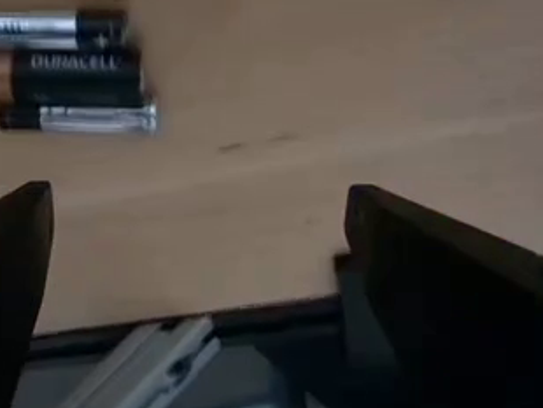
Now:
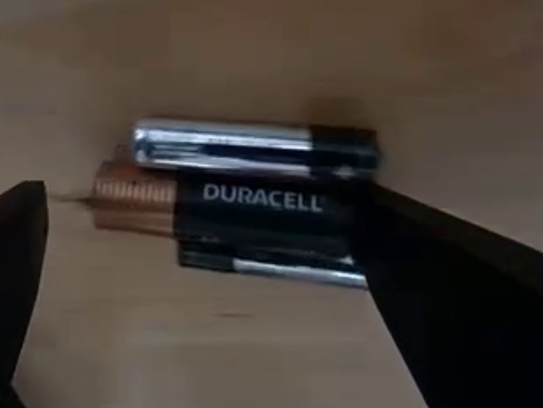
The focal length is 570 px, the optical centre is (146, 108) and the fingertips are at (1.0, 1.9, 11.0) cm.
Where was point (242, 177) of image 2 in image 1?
[44, 49]
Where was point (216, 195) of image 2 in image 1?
[40, 62]
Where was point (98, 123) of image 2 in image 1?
out of view
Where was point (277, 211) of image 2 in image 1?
[86, 71]
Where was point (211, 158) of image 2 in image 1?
[11, 39]
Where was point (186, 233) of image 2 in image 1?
[25, 93]
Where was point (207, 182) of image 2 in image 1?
[34, 54]
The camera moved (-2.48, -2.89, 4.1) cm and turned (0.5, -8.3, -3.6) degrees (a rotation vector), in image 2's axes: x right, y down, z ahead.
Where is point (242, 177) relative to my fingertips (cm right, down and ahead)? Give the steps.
Match in image 1: (44, 49)
Lens distortion: small
With the camera's turn undone = (44, 49) rotated by (-0.5, 8.3, 3.6) degrees = (131, 51)
Shift in y = 51 − 177 = -126 px
Pixels from centre = 51 − 108 = -57 px
Depth = (focal length × move down − pixels from centre × move ahead) ÷ shift = (570 × (-2.89) − (-57) × 4.1) ÷ (-126) = (-1647.3 − (-233.7)) ÷ (-126) = -1413.6 ÷ (-126) = 11.2 cm
Right of the camera = (x − centre x) × depth ÷ focal length = (242 − 146) × 11.2 ÷ 570 = 1.9 cm
Down from the camera = (y − centre y) × depth ÷ focal length = (177 − 108) × 11.2 ÷ 570 = 1.4 cm
From the fingertips = (right, down, depth) − fingertips = (1.9, 1.4, 11.2) − (1.0, 1.9, 11.0) = (0.9, -0.5, 0.2) cm
Would the fingertips close on that exact spot? maybe
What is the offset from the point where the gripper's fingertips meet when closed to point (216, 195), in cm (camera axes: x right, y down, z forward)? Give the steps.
Match in image 1: (40, 62)
Lens distortion: small
With the camera's turn undone = (40, 62) rotated by (-0.5, 8.3, 3.6) degrees = (127, 64)
Shift in y = 64 − 195 = -131 px
Pixels from centre = 64 − 108 = -44 px
Depth = (focal length × move down − pixels from centre × move ahead) ÷ shift = (570 × (-2.89) − (-44) × 4.1) ÷ (-131) = (-1647.3 − (-180.4)) ÷ (-131) = -1466.9 ÷ (-131) = 11.2 cm
Right of the camera = (x − centre x) × depth ÷ focal length = (216 − 146) × 11.2 ÷ 570 = 1.4 cm
Down from the camera = (y − centre y) × depth ÷ focal length = (195 − 108) × 11.2 ÷ 570 = 1.7 cm
From the fingertips = (right, down, depth) − fingertips = (1.4, 1.7, 11.2) − (1.0, 1.9, 11.0) = (0.4, -0.2, 0.2) cm
Would the fingertips close on that exact spot? yes
